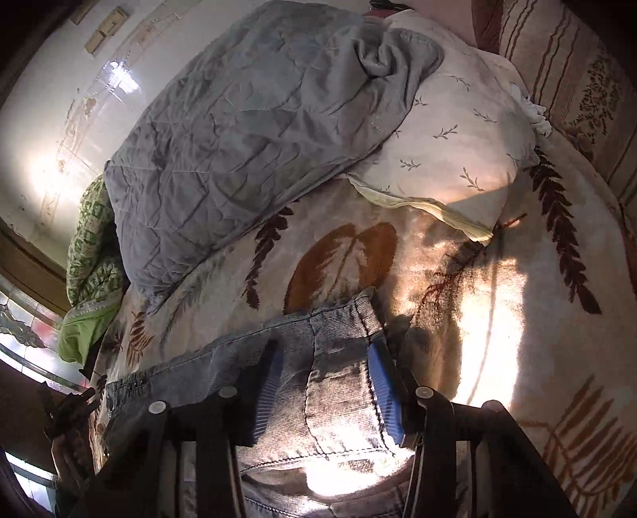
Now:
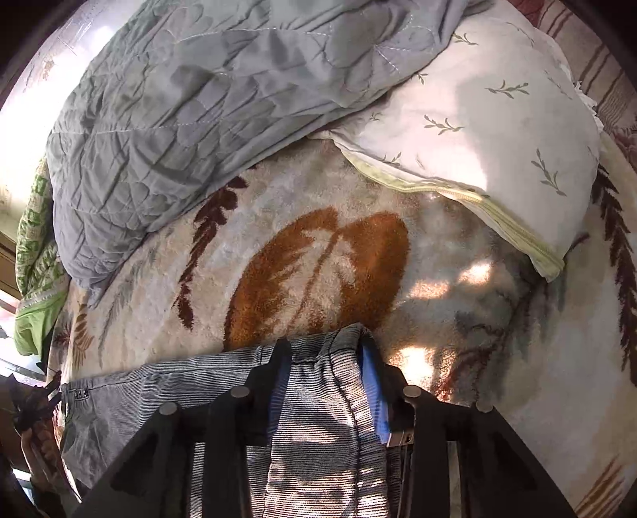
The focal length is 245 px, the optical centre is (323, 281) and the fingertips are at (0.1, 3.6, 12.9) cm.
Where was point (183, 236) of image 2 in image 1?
[246, 249]
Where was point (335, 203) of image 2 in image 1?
[353, 220]
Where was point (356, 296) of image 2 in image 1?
[368, 271]
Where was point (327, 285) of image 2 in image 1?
[350, 268]
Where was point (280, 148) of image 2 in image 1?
[315, 187]
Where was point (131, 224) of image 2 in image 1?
[203, 240]
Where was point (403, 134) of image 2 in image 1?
[390, 172]
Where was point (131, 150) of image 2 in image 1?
[211, 186]
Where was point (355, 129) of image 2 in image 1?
[363, 171]
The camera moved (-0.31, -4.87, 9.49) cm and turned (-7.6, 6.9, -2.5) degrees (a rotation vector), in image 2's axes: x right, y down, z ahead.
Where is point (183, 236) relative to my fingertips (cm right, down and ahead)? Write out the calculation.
Same point in image 1: (246, 249)
Lens distortion: too large to triangulate
Depth ~ 21.6 cm
Right of the camera ~ -14.2 cm
Down from the camera ~ -4.5 cm
From the fingertips = (right, down, depth) - fingertips = (-14.2, -4.5, 21.6) - (0.1, 3.6, 12.9) = (-14.3, -8.1, 8.7) cm
Between the fingers? no
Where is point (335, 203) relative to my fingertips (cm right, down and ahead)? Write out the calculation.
Same point in image 1: (353, 220)
Lens distortion: small
Without the rotation = (353, 220) rotated by (7.6, -6.9, 2.5) degrees = (327, 186)
Shift in y = 186 - 203 = -17 px
Pixels from centre = 186 - 281 = -95 px
Depth = (focal length * move down - pixels from centre * move ahead) / shift = (245 * (-4.87) - (-95) * 9.49) / (-17) = (-1193.15 - (-901.55)) / (-17) = -291.6 / (-17) = 17.2 cm
Right of the camera ~ 0.9 cm
Down from the camera ~ -5.7 cm
From the fingertips = (right, down, depth) - fingertips = (0.9, -5.7, 17.2) - (0.1, 3.6, 12.9) = (0.8, -9.3, 4.3) cm
Between the fingers? no
